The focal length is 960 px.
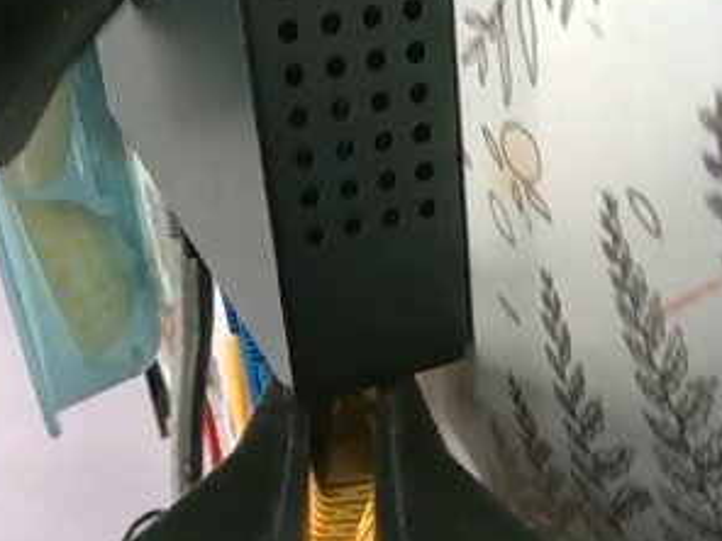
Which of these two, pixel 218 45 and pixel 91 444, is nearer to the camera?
pixel 218 45

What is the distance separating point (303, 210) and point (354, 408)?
34 millimetres

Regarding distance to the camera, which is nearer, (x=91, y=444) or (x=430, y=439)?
(x=430, y=439)

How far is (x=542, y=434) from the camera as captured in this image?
12.0 centimetres

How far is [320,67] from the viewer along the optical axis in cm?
10.9

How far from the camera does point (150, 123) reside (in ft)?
0.627

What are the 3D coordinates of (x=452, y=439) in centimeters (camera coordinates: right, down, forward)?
(1.4, 2.7, 15.2)

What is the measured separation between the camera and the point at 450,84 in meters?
0.115

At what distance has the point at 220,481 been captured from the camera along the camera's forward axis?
0.320ft

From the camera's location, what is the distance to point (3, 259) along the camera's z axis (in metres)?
0.553

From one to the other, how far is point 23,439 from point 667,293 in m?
0.799

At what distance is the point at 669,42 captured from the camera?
0.254 feet

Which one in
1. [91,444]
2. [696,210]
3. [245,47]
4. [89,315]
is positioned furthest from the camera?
[91,444]

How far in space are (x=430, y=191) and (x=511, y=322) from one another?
0.063ft

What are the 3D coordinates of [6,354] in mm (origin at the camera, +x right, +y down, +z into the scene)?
(-288, 68, 774)

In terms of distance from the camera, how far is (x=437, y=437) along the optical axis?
0.113 meters

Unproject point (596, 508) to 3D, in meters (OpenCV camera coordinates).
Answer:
(0.027, 0.028, 0.111)

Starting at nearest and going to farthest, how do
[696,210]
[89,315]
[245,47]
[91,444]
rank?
1. [696,210]
2. [245,47]
3. [89,315]
4. [91,444]

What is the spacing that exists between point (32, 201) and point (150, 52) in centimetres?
44.2

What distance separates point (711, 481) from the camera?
88 millimetres

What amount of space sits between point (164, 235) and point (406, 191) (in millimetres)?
378

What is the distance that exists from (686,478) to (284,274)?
5.2 cm

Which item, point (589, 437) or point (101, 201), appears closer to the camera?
point (589, 437)
